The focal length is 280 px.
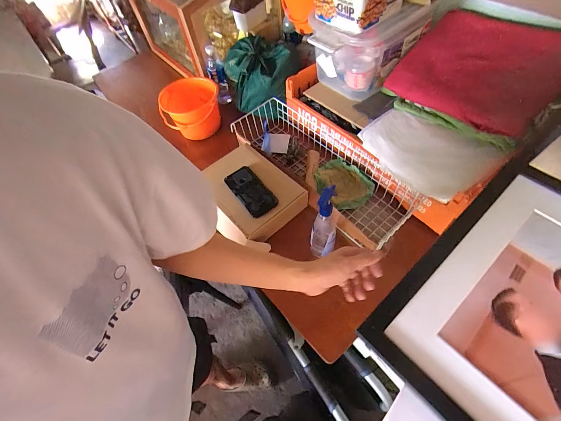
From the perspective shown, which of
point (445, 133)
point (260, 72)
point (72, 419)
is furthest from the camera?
point (260, 72)

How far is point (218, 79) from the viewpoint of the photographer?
3.370ft

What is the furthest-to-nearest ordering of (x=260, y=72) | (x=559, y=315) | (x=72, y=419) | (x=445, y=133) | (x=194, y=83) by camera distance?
(x=194, y=83), (x=260, y=72), (x=445, y=133), (x=559, y=315), (x=72, y=419)

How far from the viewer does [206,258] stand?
44.4 cm

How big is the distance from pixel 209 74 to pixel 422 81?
0.694 metres

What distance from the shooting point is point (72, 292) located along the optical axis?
227mm

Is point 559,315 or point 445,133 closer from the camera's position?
point 559,315

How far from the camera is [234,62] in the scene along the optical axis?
3.076 ft

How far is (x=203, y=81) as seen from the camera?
3.095 feet

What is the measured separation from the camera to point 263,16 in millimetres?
1031

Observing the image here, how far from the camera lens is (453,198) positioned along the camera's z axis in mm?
607

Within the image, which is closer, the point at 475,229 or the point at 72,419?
the point at 72,419

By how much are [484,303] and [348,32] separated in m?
0.662

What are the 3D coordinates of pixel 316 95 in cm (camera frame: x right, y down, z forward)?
(11.4, -36.7, 88.7)

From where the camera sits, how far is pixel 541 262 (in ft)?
1.329

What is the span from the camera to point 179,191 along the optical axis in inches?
12.52

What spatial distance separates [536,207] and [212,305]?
4.239 feet

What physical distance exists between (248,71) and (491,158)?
676mm

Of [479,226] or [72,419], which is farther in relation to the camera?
[479,226]

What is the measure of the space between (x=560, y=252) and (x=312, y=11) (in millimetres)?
769

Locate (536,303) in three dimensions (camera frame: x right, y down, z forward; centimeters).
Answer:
(34.8, 12.6, 37.7)

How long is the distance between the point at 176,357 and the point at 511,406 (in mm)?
449

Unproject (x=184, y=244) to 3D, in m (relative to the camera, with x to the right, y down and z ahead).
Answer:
(-0.127, 0.045, 0.369)
